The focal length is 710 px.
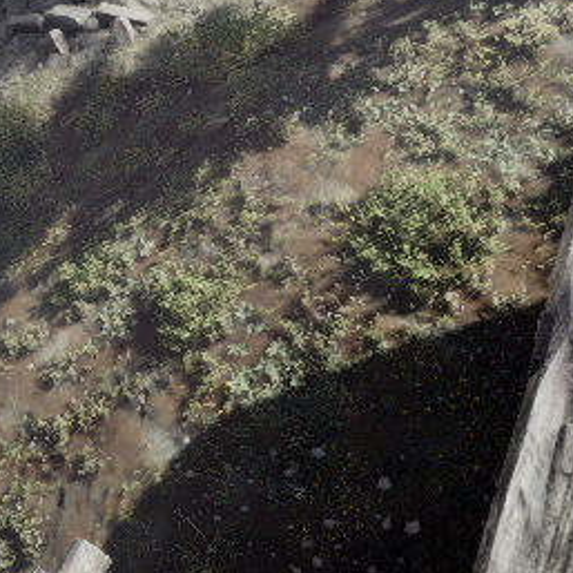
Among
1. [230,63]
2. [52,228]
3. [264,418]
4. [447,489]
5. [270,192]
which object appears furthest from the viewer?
[230,63]

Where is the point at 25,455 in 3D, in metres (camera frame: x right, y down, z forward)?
(-3.60, 2.30, 9.66)

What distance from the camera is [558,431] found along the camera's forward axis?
4.00m

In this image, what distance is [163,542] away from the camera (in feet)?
27.5

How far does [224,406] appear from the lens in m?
9.08

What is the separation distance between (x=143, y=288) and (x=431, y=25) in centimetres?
625

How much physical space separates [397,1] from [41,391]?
8.67 m

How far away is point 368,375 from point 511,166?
345 cm

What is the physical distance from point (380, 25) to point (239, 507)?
26.2 feet

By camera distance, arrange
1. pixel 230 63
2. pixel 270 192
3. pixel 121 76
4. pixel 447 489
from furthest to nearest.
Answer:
pixel 121 76 → pixel 230 63 → pixel 270 192 → pixel 447 489

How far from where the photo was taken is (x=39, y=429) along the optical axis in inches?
389

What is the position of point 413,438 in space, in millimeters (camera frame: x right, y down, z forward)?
(1236, 1533, 8320)

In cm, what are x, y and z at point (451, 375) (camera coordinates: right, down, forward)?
(170, 90, 862)

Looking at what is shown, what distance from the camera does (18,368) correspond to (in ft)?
34.5

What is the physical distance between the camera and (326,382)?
8858mm

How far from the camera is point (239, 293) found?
32.4 feet

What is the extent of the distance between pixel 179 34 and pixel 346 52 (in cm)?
396

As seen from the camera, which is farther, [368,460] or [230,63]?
[230,63]

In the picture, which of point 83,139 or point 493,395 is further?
point 83,139

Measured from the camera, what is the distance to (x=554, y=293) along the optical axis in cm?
519

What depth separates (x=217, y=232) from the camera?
10588mm

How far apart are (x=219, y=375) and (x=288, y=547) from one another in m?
2.12
